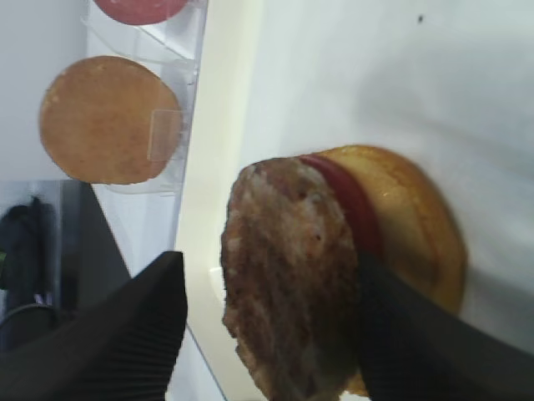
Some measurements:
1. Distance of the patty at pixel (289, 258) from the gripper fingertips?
Approximately 0.008 meters.
